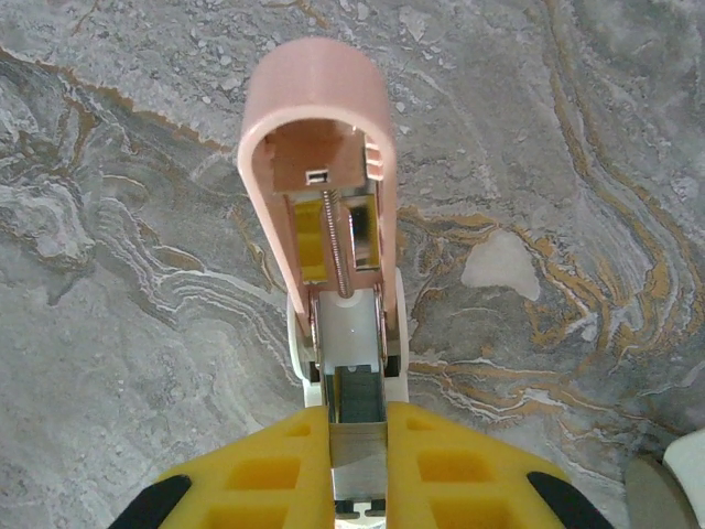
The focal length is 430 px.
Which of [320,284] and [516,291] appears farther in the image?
[516,291]

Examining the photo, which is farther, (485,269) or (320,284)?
(485,269)

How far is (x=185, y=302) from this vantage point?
0.417 ft

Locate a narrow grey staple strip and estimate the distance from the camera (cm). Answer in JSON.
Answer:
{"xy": [358, 388], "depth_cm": 9.8}

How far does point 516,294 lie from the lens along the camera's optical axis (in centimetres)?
11.9

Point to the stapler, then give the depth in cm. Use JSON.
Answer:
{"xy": [331, 254], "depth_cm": 8.6}

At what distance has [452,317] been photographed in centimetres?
12.0

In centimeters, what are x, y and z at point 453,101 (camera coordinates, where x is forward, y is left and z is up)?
(12.4, -2.9, 4.7)

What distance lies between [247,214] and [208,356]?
0.142ft

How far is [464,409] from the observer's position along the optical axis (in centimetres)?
11.8

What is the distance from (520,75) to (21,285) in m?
0.163

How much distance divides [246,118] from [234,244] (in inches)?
2.87

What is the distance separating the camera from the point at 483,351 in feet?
0.388

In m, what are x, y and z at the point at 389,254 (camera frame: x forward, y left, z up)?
(0.082, -0.007, 0.002)

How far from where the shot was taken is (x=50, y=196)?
0.438 ft

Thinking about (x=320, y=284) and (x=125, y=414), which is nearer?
(x=320, y=284)

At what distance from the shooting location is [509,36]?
12.3 centimetres

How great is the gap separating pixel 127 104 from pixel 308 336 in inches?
3.79

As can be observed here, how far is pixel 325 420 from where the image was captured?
83mm
